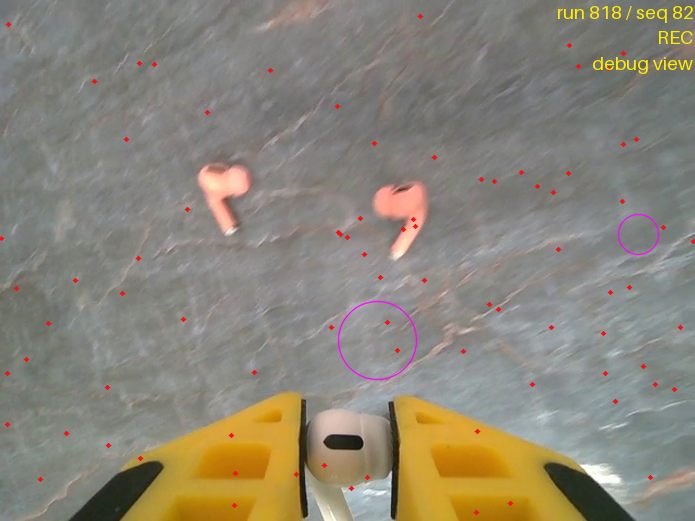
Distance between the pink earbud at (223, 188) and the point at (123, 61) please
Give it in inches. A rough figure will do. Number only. 4
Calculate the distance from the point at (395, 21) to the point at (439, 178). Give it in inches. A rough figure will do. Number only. 3
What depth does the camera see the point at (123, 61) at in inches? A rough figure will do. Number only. 8
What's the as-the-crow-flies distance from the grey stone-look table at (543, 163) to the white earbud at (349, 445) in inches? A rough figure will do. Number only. 6
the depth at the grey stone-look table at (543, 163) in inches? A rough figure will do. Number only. 7
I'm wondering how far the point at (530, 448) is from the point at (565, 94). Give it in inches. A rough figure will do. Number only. 6
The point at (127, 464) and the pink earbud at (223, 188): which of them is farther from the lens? pink earbud at (223, 188)
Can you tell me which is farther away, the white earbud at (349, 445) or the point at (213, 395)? point at (213, 395)
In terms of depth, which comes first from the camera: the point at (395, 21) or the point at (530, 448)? point at (530, 448)
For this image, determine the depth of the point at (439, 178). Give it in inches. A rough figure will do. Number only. 7
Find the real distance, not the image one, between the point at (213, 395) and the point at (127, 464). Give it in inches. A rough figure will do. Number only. 6
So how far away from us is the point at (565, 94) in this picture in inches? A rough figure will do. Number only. 7
